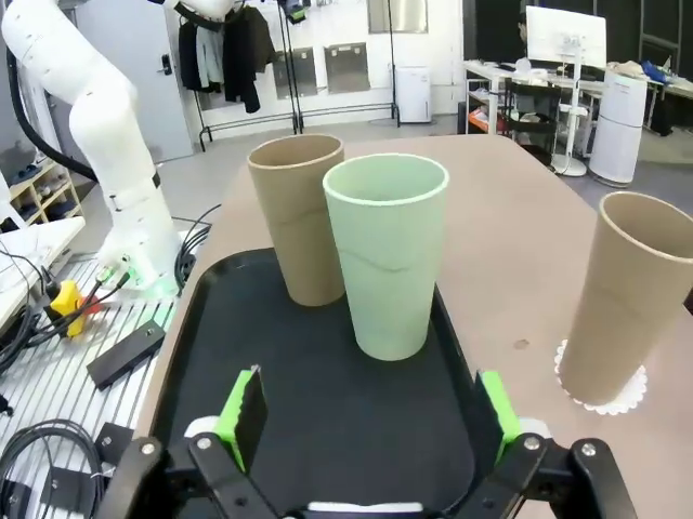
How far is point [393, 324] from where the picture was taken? 30.0 centimeters
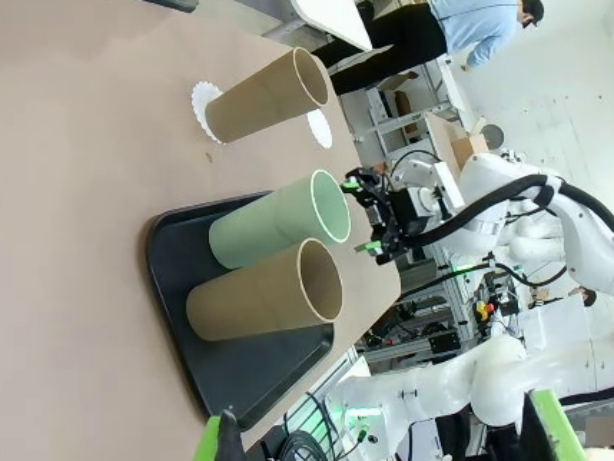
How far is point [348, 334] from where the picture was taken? 88.7 centimeters
